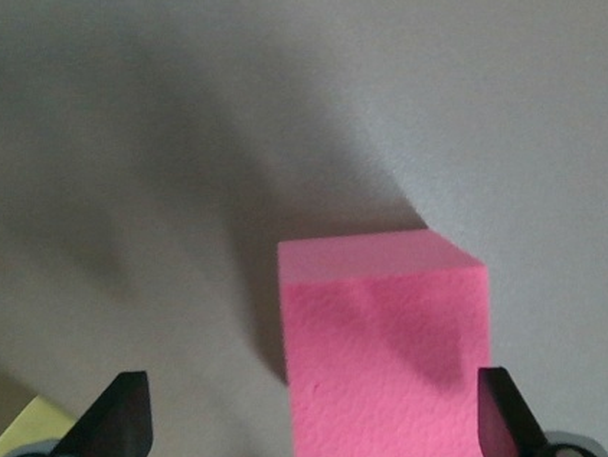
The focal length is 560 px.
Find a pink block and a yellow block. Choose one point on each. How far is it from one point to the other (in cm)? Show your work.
Pink block: pixel (385, 310), depth ≈ 15.6 cm
Yellow block: pixel (42, 421), depth ≈ 20.0 cm
Difference across the image ≈ 13.2 cm
Depth difference = 20.0 - 15.6 = 4.4 cm
Distance = √(difference across the image² + depth difference²) = √(13.2² + 4.4²) = 13.9 cm
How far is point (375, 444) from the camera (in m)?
0.158
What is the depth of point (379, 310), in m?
0.156
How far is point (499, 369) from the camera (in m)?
0.144
